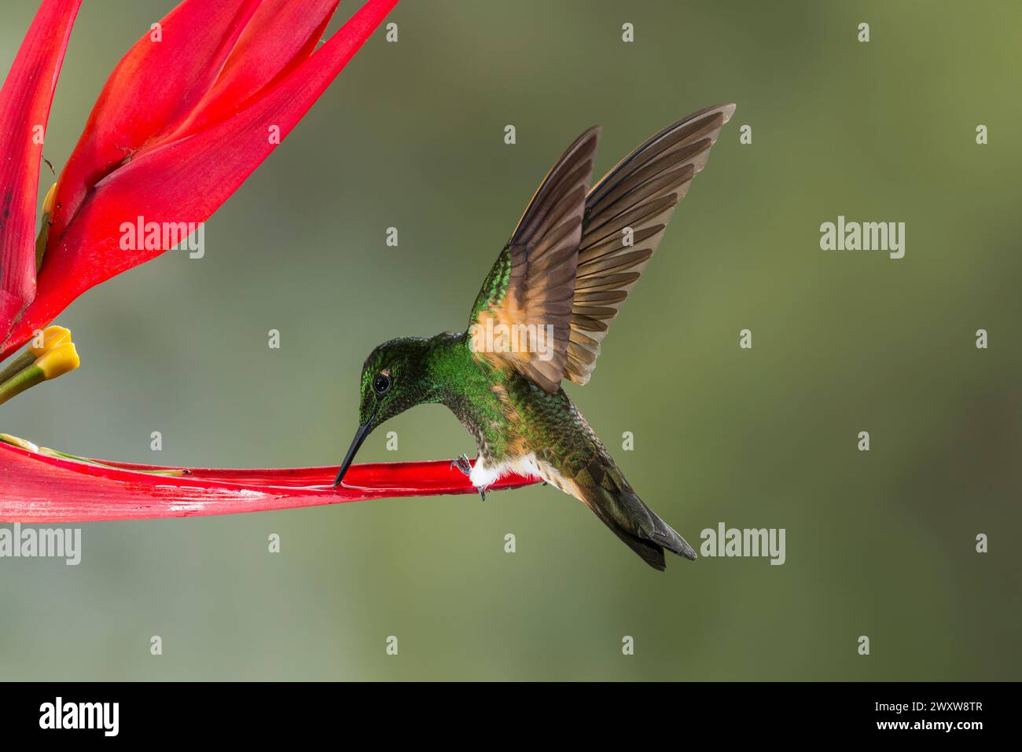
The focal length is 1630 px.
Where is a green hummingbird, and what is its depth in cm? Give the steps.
Position in the image: (551, 329)
Endpoints: (481, 497), (706, 108)
Size in the image = √((706 - 481)² + (497 - 108)²) = 449 px
Actual size ≈ 11.0 cm
Depth = focal length × actual size / size in the image = 1630 × 11.0 / 449 = 39.9 cm
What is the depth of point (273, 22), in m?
0.359
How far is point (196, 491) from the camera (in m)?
0.341
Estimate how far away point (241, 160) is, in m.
0.337
